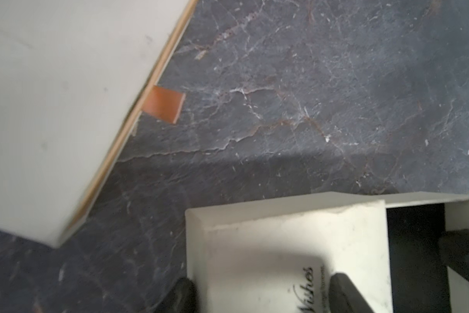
Q: How far does the hand have to reach forward to get level with the box seen at (x=38, y=16) (mm)? A rough figure will do.
A: 10 mm.
Q: Tell me which way, left or right, the TCP should go for the box seen at (x=38, y=16).
Options: left | right
A: left
Q: For alignment with the box seen at (x=38, y=16), how much vertical motion in the tool frame does the gripper need?
Options: up by 86 mm | down by 86 mm
A: up by 86 mm
